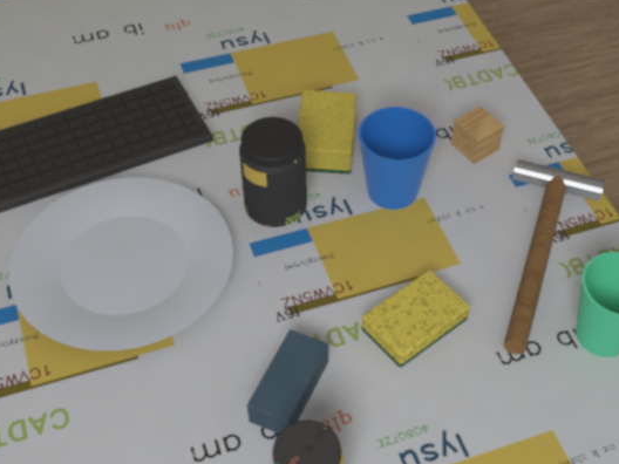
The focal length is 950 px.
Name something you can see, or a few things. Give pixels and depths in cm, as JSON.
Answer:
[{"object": "sponge", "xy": [328, 130], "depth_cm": 120.4}, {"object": "plate", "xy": [121, 264], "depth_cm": 111.9}, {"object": "keyboard", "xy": [20, 164], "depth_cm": 120.4}, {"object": "jar", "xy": [273, 171], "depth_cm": 107.7}]

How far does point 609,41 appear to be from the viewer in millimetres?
2318

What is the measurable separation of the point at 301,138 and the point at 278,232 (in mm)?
128

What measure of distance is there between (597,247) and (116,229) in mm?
576

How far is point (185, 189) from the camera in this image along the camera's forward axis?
3.864ft

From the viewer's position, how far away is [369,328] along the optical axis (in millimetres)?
1039

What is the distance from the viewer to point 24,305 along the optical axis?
1.07 m

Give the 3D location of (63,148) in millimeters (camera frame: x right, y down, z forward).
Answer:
(-310, -106, 1226)

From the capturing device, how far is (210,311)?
42.49 inches

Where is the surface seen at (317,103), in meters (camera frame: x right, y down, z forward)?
(0.010, -0.166, 1.236)

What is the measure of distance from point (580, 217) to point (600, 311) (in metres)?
0.23

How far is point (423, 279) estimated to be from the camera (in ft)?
3.51

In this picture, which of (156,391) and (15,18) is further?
(15,18)

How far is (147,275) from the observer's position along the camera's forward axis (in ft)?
3.63

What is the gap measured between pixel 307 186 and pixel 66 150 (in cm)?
30.7

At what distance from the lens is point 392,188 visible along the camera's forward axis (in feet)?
3.72
